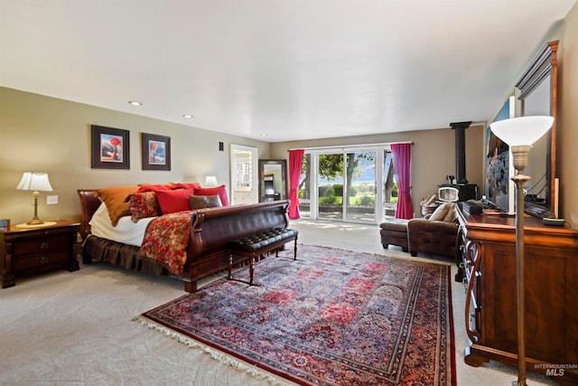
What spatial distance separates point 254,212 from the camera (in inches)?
157

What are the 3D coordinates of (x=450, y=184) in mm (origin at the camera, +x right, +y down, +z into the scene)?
(3325, -168, 5461)

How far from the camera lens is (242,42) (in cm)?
224

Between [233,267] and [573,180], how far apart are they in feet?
10.9

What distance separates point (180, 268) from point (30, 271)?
1.98 m

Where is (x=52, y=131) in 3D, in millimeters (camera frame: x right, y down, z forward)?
(-3337, -868, 3740)

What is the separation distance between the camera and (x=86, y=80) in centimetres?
310

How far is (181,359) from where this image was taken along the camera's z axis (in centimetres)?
181

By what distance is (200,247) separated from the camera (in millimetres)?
2930

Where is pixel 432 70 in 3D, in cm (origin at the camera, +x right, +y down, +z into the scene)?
(156, -132, 288)

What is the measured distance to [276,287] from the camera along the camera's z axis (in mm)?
3014

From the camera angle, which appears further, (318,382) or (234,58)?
(234,58)

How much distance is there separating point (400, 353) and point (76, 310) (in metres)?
2.85

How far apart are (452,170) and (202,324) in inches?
244

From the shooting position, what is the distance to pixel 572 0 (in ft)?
5.71

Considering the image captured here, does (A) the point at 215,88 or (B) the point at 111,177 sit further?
(B) the point at 111,177

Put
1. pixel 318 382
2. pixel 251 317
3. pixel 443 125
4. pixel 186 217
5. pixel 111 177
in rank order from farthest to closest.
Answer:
pixel 443 125, pixel 111 177, pixel 186 217, pixel 251 317, pixel 318 382

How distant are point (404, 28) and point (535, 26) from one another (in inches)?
40.1

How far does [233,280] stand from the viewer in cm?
323

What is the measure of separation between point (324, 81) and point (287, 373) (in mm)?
2927

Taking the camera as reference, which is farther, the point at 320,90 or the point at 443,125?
the point at 443,125

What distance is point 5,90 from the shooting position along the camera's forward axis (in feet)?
10.9

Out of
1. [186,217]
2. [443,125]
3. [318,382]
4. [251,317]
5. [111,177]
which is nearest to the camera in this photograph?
[318,382]
